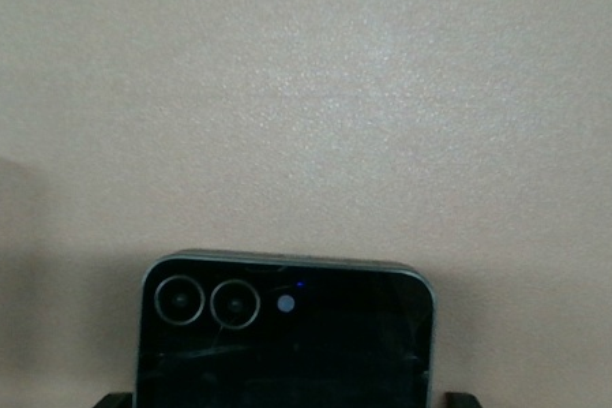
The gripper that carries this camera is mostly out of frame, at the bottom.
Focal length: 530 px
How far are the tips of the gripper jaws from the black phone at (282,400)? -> 4.6 centimetres
